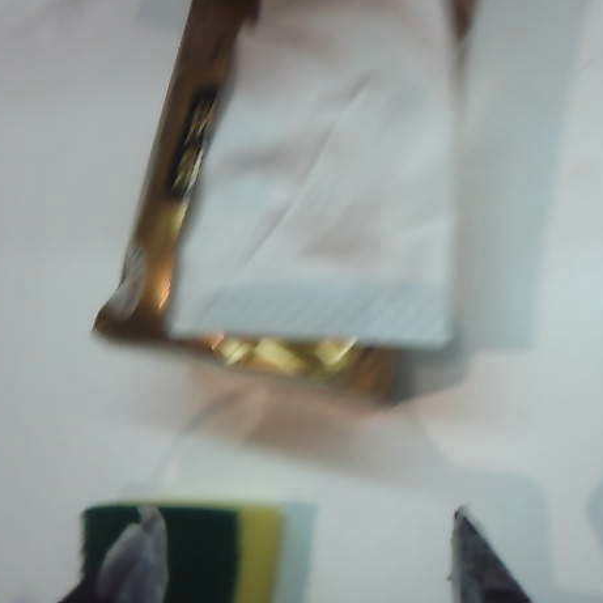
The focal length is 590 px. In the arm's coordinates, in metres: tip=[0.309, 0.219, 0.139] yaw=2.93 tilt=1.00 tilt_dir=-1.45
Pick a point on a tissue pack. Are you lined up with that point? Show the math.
Tissue pack: at (306, 185)
Where the gripper would land, going straight down: (499, 519)
Gap right in the image ≈ -0.033 m
Gap up in the image ≈ 0.092 m
Image right, in the arm's axes = (cos(yaw), sin(yaw)) = (cos(2.93), sin(2.93)) = (-0.978, 0.210)
Image up, in the arm's axes = (-sin(yaw), cos(yaw)) = (-0.210, -0.978)
Move = gap right × image right + gap up × image up = -0.033 × (-0.978, 0.210) + 0.092 × (-0.210, -0.978) = (0.013, -0.097) m
Goal = tip + move = (0.309, 0.219) + (0.013, -0.097) = (0.322, 0.122) m
Distance to move = √(0.013² + (-0.097)²) = 0.098 m
Lined up (within 0.02 m)? 0.098 ≥ 0.02, so no
